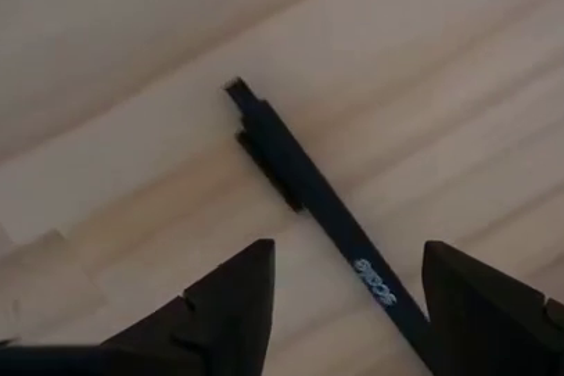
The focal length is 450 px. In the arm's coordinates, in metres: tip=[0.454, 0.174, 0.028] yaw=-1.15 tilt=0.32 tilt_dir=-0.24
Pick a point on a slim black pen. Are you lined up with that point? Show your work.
Slim black pen: at (324, 204)
Where the gripper would land: (327, 240)
Offset right in the picture ≈ -0.001 m
Offset up in the picture ≈ 0.012 m
Picture right, in the arm's axes = (cos(yaw), sin(yaw)) = (cos(-1.15), sin(-1.15)) = (0.408, -0.913)
Picture up, in the arm's axes = (-sin(yaw), cos(yaw)) = (0.913, 0.408)
Move = offset right × picture right + offset up × picture up = -0.001 × (0.408, -0.913) + 0.012 × (0.913, 0.408) = (0.011, 0.006) m
Target = tip + move = (0.454, 0.174) + (0.011, 0.006) = (0.465, 0.180) m
Length of the move = √(0.011² + 0.006²) = 0.013 m
Lined up (within 0.02 m)? 0.013 < 0.02, so yes
